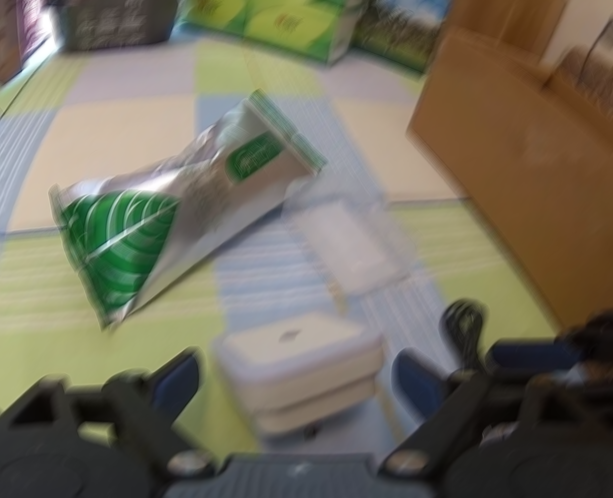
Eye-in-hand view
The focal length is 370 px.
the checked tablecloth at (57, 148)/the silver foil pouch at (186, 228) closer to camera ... silver foil pouch
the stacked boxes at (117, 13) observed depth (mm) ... 355
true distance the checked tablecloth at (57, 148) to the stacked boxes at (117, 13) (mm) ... 234
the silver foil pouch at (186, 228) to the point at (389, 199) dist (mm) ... 170
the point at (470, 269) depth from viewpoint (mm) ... 267
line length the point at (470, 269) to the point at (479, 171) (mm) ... 97
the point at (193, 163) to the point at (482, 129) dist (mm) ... 240
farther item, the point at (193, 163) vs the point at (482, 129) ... point at (482, 129)
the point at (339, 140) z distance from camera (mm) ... 342
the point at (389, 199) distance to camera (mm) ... 298
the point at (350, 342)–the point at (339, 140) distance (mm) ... 255
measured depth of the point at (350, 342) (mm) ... 127
